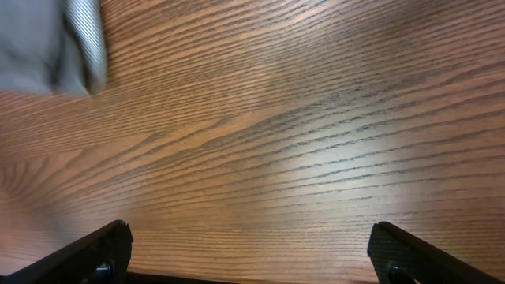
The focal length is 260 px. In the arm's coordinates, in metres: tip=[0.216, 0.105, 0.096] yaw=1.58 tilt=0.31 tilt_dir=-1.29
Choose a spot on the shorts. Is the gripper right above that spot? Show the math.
Shorts: pixel (47, 43)
Where the gripper would land: (294, 120)
Error right in the picture ≈ -0.221 m
Error up in the picture ≈ 0.042 m
Picture right, in the arm's axes = (cos(yaw), sin(yaw)) = (cos(1.58), sin(1.58)) = (-0.009, 1.000)
Picture up, in the arm's axes = (-sin(yaw), cos(yaw)) = (-1.000, -0.009)
Move = error right × picture right + error up × picture up = -0.221 × (-0.009, 1.000) + 0.042 × (-1.000, -0.009) = (-0.040, -0.221) m
New position = tip + move = (0.216, 0.105) + (-0.040, -0.221) = (0.176, -0.116) m
Distance to move = √((-0.040)² + (-0.221)²) = 0.225 m
Lined up (within 0.02 m)? 0.225 ≥ 0.02, so no
